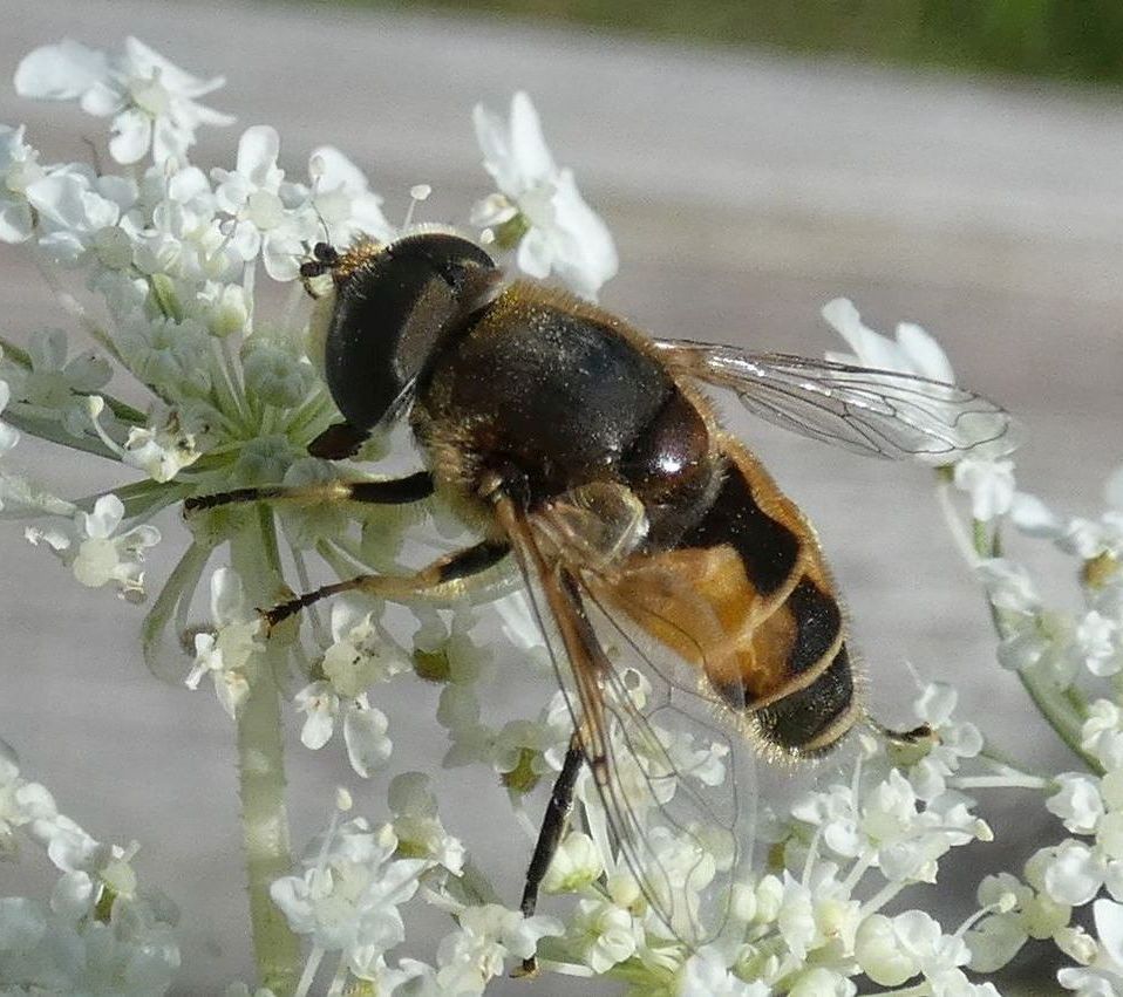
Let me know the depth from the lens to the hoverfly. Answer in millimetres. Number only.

41

